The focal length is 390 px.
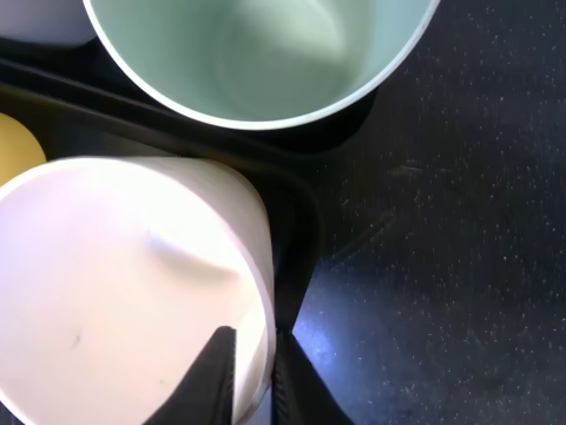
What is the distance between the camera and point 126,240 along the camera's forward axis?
0.434 ft

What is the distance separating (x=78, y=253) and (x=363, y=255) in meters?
0.11

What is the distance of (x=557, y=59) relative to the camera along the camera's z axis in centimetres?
15.3

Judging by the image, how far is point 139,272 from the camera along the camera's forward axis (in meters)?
0.13

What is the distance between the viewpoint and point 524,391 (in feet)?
0.56

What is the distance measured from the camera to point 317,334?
0.550 ft

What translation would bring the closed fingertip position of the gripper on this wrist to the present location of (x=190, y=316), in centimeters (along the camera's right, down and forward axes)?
(-2.5, 0.5, 3.5)

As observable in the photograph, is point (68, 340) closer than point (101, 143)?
Yes

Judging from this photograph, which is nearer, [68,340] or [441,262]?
[68,340]

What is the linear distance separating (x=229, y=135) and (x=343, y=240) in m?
0.06

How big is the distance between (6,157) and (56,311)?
65 millimetres

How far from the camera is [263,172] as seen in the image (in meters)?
0.16

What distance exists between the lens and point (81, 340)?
0.351 ft

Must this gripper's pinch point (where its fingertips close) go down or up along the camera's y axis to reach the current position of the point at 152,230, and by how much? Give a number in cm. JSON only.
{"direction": "up", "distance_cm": 2.5}

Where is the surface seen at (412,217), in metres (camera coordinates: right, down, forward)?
(0.052, 0.002, 0.161)

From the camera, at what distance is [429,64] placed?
0.15 m

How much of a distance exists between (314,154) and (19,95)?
0.417 ft

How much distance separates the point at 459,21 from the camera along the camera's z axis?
0.497 feet

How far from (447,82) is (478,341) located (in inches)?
4.21

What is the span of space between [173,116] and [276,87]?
4.3 cm

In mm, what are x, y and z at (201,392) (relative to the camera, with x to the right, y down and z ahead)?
(-14, 31, 65)

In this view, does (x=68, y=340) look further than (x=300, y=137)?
No

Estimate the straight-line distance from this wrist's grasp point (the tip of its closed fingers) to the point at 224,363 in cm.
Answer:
2.3

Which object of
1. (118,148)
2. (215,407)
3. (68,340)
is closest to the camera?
(215,407)

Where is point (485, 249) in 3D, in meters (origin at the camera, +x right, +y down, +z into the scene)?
(0.081, 0.015, 0.162)

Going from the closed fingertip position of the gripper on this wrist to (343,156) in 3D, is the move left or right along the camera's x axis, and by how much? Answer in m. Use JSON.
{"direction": "right", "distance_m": 0.032}

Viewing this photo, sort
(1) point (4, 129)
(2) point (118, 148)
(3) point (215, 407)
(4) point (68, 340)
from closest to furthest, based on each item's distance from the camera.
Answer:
(3) point (215, 407), (4) point (68, 340), (1) point (4, 129), (2) point (118, 148)
